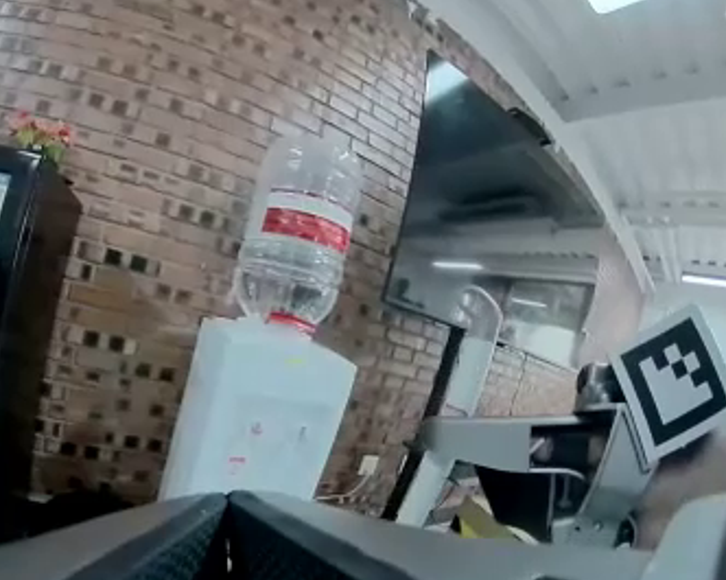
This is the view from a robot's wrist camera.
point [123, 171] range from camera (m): 0.73
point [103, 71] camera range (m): 0.67
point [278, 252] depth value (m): 0.69
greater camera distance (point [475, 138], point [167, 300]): point [475, 138]
